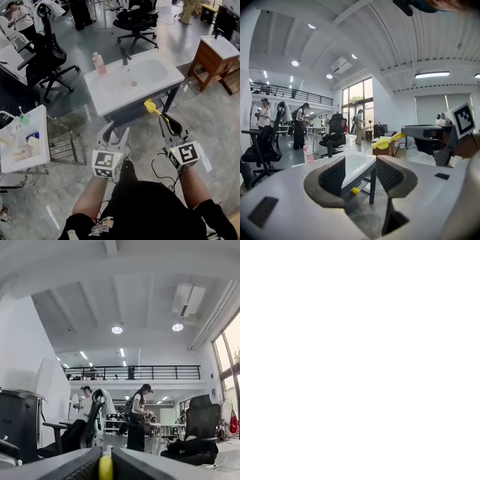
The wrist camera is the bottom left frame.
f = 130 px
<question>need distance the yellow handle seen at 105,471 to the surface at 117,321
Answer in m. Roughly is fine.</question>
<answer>6.11 m</answer>
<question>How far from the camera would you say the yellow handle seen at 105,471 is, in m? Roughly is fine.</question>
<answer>0.08 m or so.</answer>
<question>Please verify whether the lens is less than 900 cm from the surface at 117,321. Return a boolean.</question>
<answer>true</answer>
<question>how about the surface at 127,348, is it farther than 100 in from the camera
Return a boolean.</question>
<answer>true</answer>
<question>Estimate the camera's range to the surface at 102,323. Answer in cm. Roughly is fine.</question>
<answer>601 cm, roughly.</answer>
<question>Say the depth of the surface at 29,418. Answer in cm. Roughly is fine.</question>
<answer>I'd estimate 115 cm.</answer>
